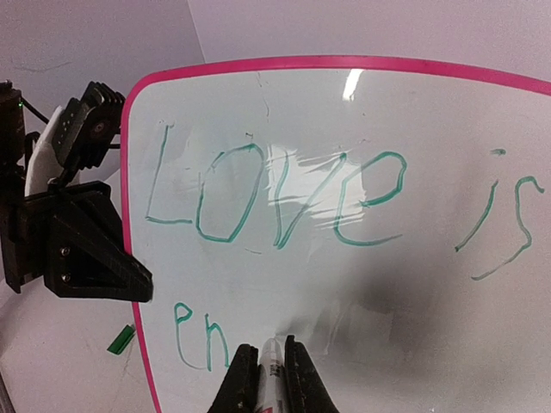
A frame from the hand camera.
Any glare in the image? Yes, there are bright reflections on the glossy white surface, mostly near the top and middle.
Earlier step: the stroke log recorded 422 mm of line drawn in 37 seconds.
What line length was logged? 422 mm
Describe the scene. A white board with a pink border has "Love is" handwritten on it in green, with "en" started on the line below. Black gripper fingers at the bottom hold a white, pen-like object near the writing. Another black mechanical gripper is at the left edge, with a small green object below it.
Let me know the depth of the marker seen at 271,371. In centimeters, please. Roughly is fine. Roughly 8 centimetres.
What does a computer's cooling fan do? It moves air over hot parts to keep them from overheating.
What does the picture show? It shows black robotic grippers around a pink-edged whiteboard with green handwriting on it, one of them holding a pen-like object.
